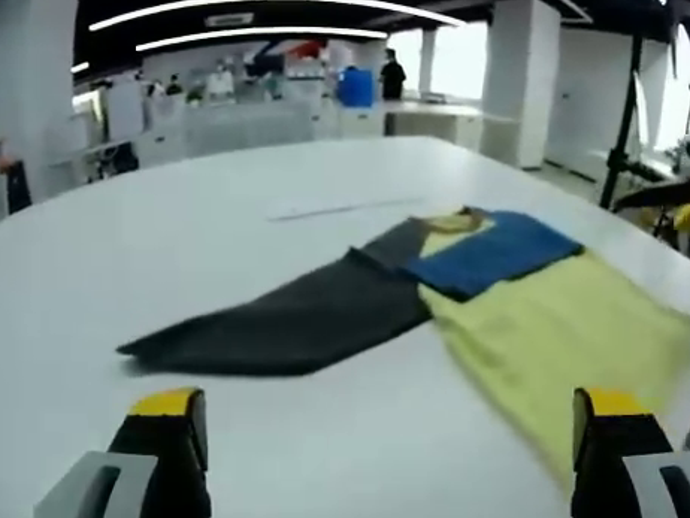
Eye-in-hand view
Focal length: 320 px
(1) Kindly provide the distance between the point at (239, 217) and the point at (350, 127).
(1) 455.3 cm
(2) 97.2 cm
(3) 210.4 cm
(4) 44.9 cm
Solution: 3
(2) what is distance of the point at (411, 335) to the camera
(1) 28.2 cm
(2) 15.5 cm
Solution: 1
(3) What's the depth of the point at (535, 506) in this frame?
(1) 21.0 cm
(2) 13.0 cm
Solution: 2
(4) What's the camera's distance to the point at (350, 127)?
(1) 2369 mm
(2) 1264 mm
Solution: 1
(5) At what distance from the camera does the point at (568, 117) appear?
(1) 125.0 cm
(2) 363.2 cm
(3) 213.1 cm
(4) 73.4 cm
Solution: 2
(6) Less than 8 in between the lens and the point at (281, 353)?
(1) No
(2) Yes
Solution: 1
